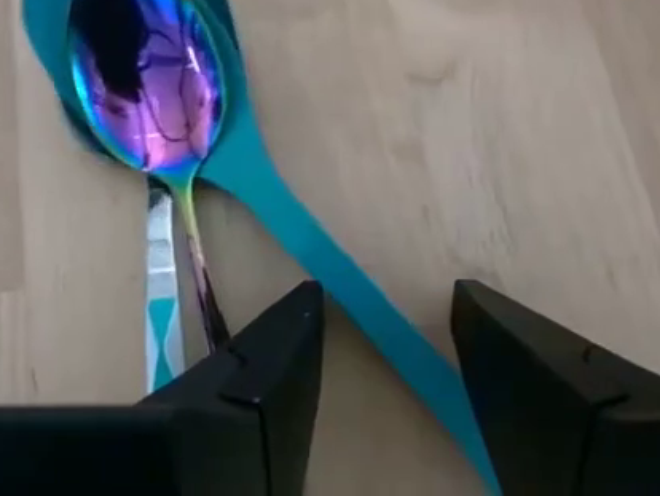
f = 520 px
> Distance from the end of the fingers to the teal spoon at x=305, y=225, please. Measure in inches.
Around 1.0 inches, I'd say.
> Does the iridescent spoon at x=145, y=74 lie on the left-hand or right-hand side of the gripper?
From what I can see, left.
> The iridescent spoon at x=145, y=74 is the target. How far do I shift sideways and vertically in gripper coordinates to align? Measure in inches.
Shift 1.9 inches to the left and 1.8 inches up.
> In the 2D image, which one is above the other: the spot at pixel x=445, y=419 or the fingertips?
In the 2D image, the fingertips are above the spot at pixel x=445, y=419.
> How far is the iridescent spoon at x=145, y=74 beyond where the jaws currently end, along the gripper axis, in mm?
Close to 7 millimetres.
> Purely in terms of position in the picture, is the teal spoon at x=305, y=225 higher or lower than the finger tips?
In the picture, the teal spoon at x=305, y=225 appears higher than the finger tips.
